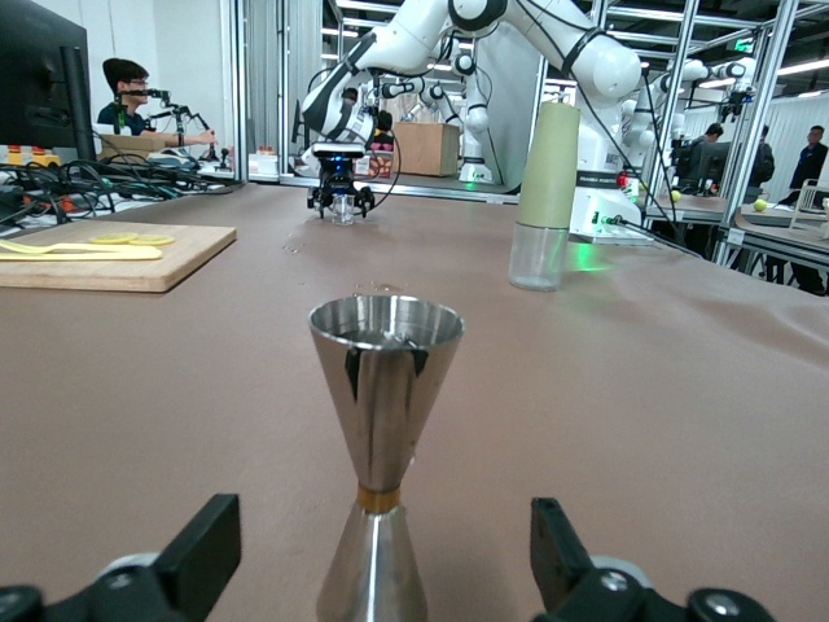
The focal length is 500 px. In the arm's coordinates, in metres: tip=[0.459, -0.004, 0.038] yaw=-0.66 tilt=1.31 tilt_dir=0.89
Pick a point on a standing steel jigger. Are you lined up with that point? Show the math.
Standing steel jigger: at (382, 447)
Where the gripper would land if lowered vertically: (387, 506)
Gap right in the image ≈ -0.002 m
Gap up in the image ≈ 0.001 m
Image right, in the arm's axes = (cos(yaw), sin(yaw)) = (cos(-0.66), sin(-0.66)) = (0.790, -0.613)
Image up, in the arm's axes = (-sin(yaw), cos(yaw)) = (0.613, 0.790)
Move = gap right × image right + gap up × image up = -0.002 × (0.790, -0.613) + 0.001 × (0.613, 0.790) = (-0.001, 0.002) m
New position = tip + move = (0.459, -0.004) + (-0.001, 0.002) = (0.458, -0.002) m
Distance to move = √((-0.001)² + 0.002²) = 0.002 m
Lined up (within 0.02 m)? 0.002 < 0.02, so yes
